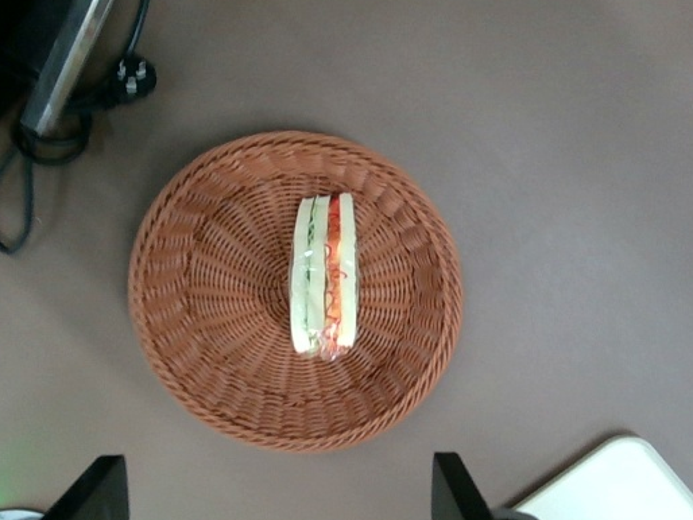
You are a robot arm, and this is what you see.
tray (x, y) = (641, 499)
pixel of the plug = (134, 78)
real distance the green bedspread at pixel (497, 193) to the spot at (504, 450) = Not in the image
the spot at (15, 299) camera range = 20.4 in
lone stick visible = No
